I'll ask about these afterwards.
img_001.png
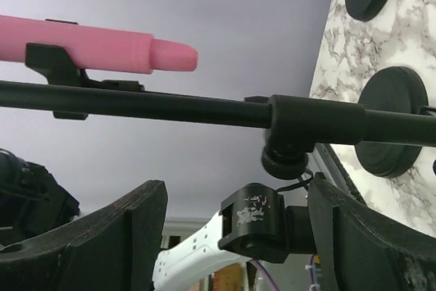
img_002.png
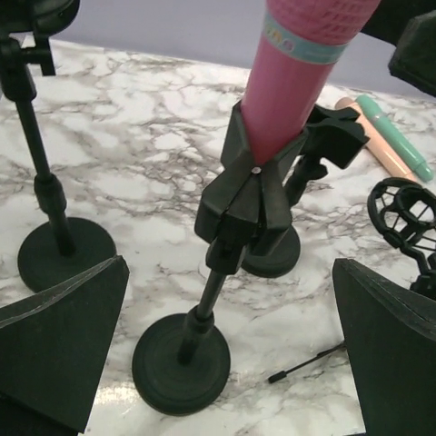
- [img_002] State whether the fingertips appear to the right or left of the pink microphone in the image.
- Left.
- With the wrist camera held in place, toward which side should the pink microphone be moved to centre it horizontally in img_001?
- Right.
